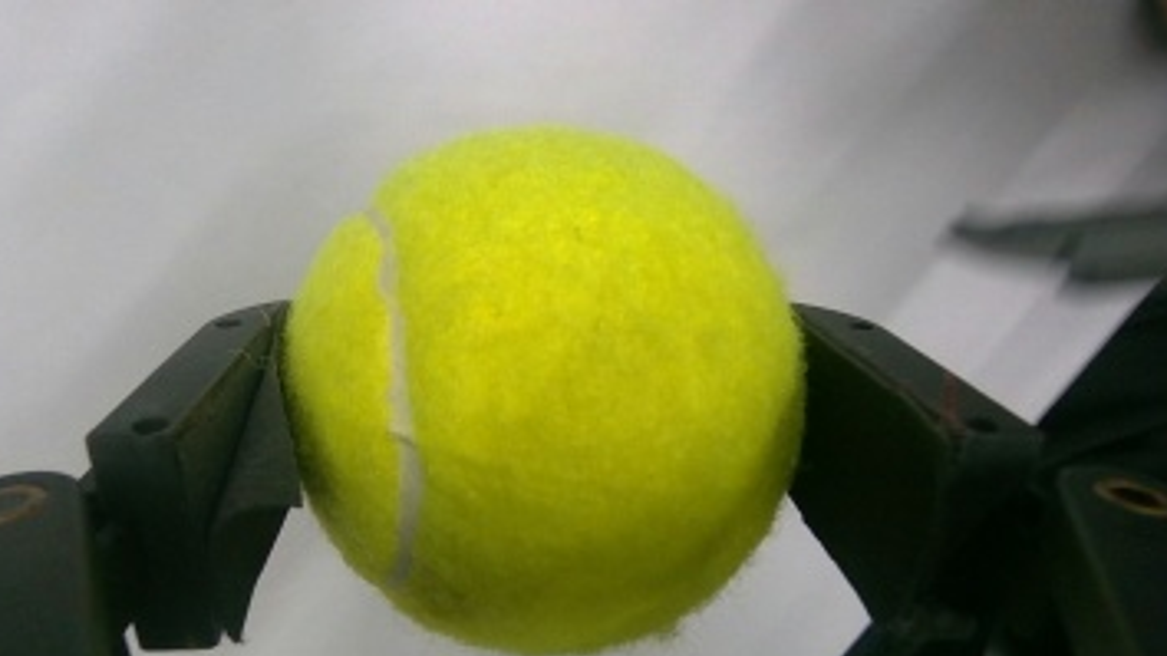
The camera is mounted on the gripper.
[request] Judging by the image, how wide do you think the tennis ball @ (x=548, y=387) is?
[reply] 6.5 centimeters.
